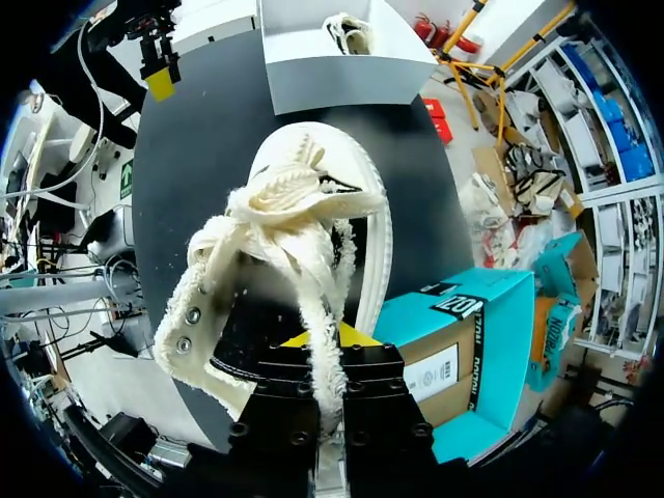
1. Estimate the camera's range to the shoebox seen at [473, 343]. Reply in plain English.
The camera sees the shoebox seen at [473, 343] at a depth of 0.380 m.
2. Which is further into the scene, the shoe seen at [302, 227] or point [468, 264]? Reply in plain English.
Between the shoe seen at [302, 227] and point [468, 264], the more distant from the lens is point [468, 264].
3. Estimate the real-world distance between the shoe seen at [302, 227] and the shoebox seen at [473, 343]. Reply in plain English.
As the crow flies, the shoe seen at [302, 227] to the shoebox seen at [473, 343] is 0.490 m.
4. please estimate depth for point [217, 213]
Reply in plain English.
Relative to the camera, point [217, 213] sits at a depth of 0.341 m.
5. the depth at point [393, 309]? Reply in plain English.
Point [393, 309] appears at a camera distance of 0.313 m.
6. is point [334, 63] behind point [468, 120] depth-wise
no
